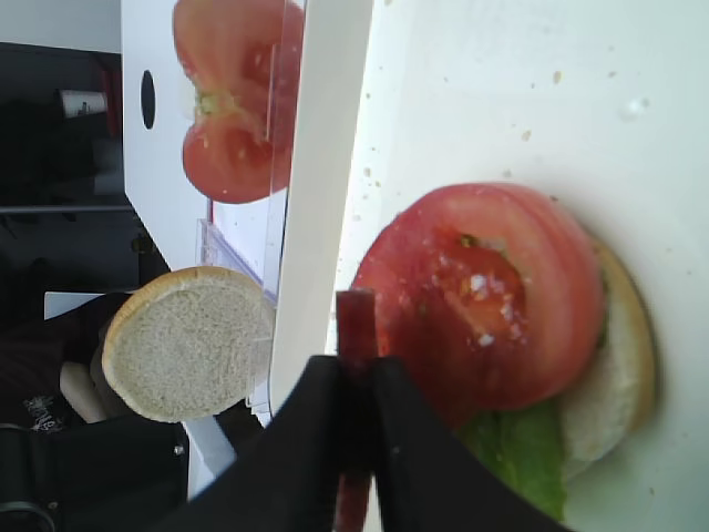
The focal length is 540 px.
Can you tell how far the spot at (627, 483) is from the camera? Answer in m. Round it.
Depth: 0.13 m.

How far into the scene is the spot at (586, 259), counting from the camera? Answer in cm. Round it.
12 cm.

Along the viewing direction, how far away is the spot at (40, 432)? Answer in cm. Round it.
That's 41 cm.

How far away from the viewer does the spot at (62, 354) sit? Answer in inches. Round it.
It's about 57 in away.

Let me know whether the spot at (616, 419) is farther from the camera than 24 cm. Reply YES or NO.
NO

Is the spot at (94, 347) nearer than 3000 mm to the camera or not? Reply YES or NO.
YES

